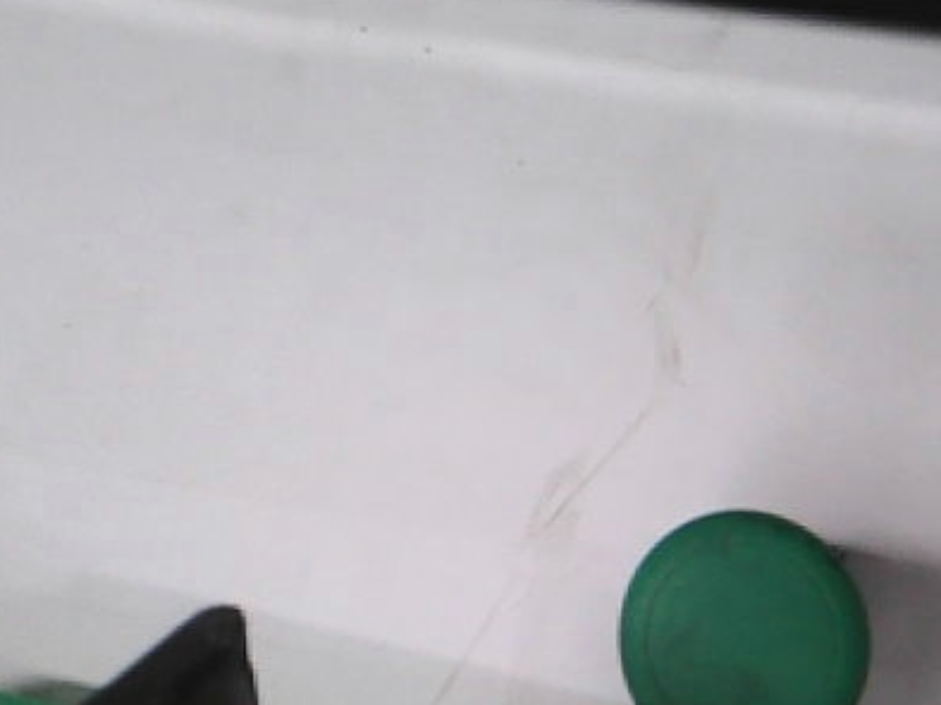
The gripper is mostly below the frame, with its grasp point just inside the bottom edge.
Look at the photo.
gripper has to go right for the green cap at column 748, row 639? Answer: Yes
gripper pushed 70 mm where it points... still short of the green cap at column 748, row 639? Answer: No
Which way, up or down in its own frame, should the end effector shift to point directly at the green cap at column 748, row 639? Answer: Down
